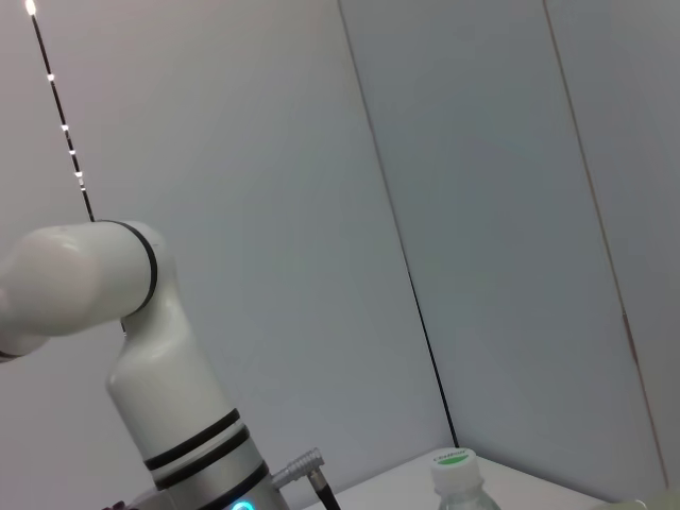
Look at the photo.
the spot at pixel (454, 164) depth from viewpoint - 767 millimeters.
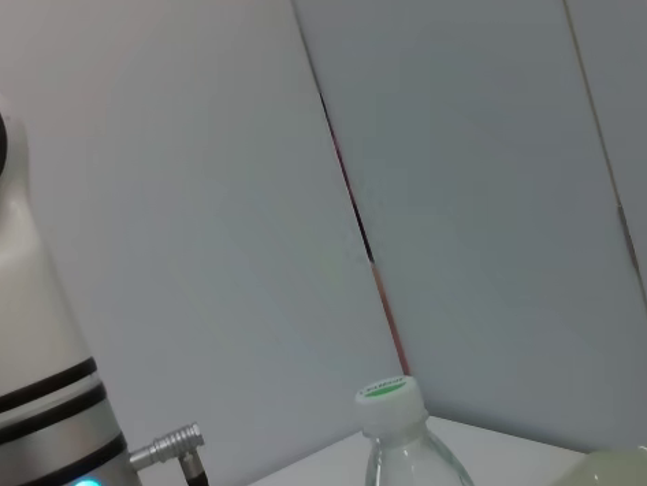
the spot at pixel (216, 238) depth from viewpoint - 851 millimeters.
